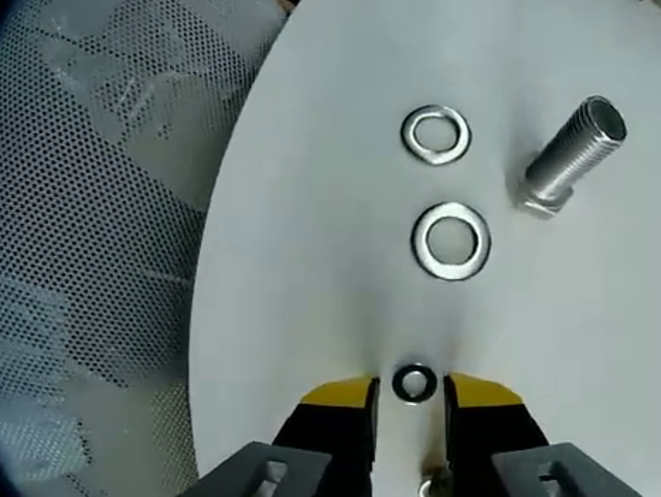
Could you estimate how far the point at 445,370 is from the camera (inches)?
4.7 inches
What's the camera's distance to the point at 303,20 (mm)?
181 millimetres
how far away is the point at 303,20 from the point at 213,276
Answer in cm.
19.2 centimetres
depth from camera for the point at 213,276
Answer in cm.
15.5 centimetres
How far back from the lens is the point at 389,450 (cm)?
11.8 centimetres
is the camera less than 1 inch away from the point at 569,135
No
